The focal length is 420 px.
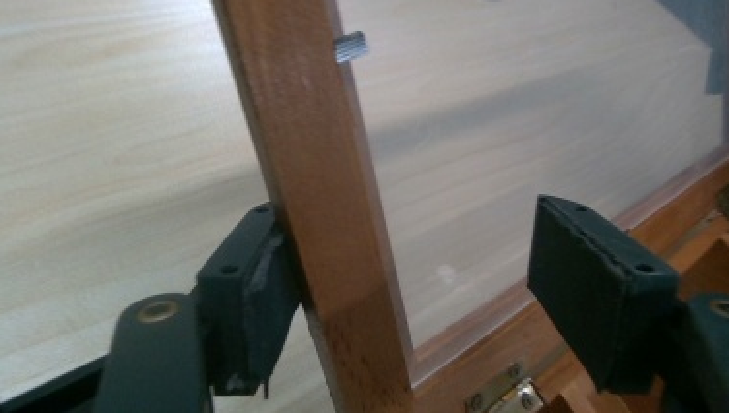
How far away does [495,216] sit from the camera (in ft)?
0.727

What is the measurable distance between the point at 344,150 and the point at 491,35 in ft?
0.914

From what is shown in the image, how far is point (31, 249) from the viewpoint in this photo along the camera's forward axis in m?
0.151

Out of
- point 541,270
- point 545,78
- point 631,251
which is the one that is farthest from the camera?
point 545,78

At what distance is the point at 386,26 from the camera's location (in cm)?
27.9

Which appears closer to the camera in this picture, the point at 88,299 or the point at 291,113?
the point at 291,113

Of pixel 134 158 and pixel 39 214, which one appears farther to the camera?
pixel 134 158

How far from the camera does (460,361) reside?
101 millimetres

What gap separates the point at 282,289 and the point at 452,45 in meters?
0.259

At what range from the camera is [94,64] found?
0.645ft

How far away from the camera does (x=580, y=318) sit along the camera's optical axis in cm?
7.9

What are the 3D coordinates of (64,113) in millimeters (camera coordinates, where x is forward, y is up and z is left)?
(180, 40, 127)

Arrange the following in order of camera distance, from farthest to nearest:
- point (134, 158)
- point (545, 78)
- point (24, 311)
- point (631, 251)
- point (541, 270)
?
point (545, 78), point (134, 158), point (24, 311), point (541, 270), point (631, 251)

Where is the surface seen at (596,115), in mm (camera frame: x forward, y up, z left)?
(300, 66, -169)

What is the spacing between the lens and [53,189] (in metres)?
0.163

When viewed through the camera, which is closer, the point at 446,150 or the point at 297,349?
the point at 297,349

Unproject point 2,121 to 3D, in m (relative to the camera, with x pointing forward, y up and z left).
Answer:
(0.171, 0.034, 0.144)

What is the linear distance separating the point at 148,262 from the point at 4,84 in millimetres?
103

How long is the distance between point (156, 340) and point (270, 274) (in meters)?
0.020

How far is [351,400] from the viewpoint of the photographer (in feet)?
0.286

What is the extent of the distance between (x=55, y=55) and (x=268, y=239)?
18.6 centimetres

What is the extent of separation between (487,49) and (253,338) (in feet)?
0.952

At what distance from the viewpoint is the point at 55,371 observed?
0.443 feet
